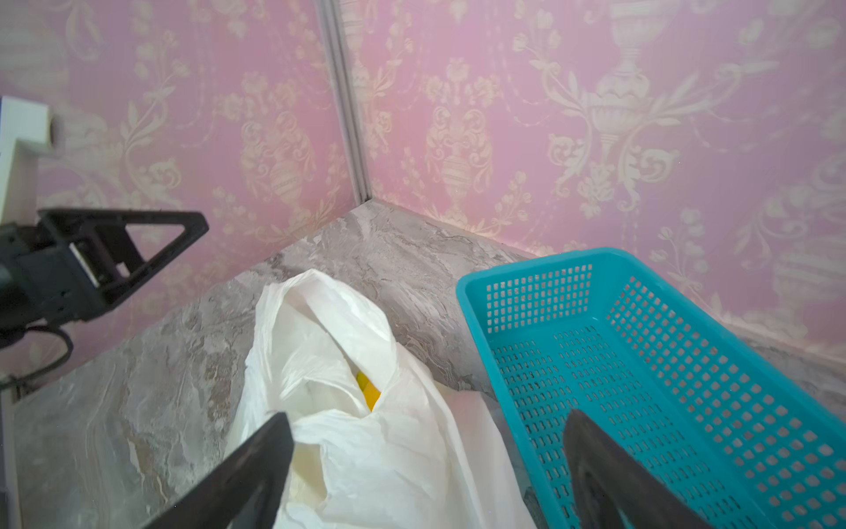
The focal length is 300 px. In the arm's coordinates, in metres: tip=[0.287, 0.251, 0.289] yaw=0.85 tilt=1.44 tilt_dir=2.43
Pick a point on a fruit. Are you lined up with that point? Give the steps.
Fruit: pixel (368, 393)
Where the gripper would land, going straight down: below the image
Offset right in the image ≈ -0.062 m
Offset up in the image ≈ 0.117 m
Image right, in the arm's axes = (cos(yaw), sin(yaw)) = (cos(0.85), sin(0.85)) = (0.660, 0.751)
Image up, in the arm's axes = (-sin(yaw), cos(yaw)) = (-0.751, 0.660)
Move = offset right · image right + offset up · image up = -0.062 · (0.660, 0.751) + 0.117 · (-0.751, 0.660) = (-0.129, 0.031) m
Target = tip + move = (0.287, 0.251) + (-0.129, 0.031) = (0.158, 0.282) m
Length of the move = √((-0.129)² + 0.031²) = 0.133 m
Lined up (within 0.02 m)? 0.133 ≥ 0.02, so no
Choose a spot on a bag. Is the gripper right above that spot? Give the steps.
Bag: pixel (343, 329)
Where the gripper would land, going straight down: below the image
Offset right in the image ≈ -0.086 m
Offset up in the image ≈ 0.156 m
Image right, in the arm's axes = (cos(yaw), sin(yaw)) = (cos(0.85), sin(0.85)) = (0.660, 0.751)
Image up, in the arm's axes = (-sin(yaw), cos(yaw)) = (-0.751, 0.660)
Move = offset right · image right + offset up · image up = -0.086 · (0.660, 0.751) + 0.156 · (-0.751, 0.660) = (-0.174, 0.038) m
Target = tip + move = (0.287, 0.251) + (-0.174, 0.038) = (0.113, 0.289) m
Length of the move = √((-0.174)² + 0.038²) = 0.178 m
Lined up (within 0.02 m)? 0.178 ≥ 0.02, so no
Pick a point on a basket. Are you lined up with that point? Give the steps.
Basket: pixel (527, 266)
Where the gripper would land, going straight down: below the image
Offset right in the image ≈ 0.139 m
Offset up in the image ≈ 0.291 m
Image right, in the arm's axes = (cos(yaw), sin(yaw)) = (cos(0.85), sin(0.85)) = (0.660, 0.751)
Image up, in the arm's axes = (-sin(yaw), cos(yaw)) = (-0.751, 0.660)
Move = offset right · image right + offset up · image up = 0.139 · (0.660, 0.751) + 0.291 · (-0.751, 0.660) = (-0.127, 0.296) m
Target = tip + move = (0.287, 0.251) + (-0.127, 0.296) = (0.160, 0.547) m
Length of the move = √((-0.127)² + 0.296²) = 0.322 m
Lined up (within 0.02 m)? 0.322 ≥ 0.02, so no
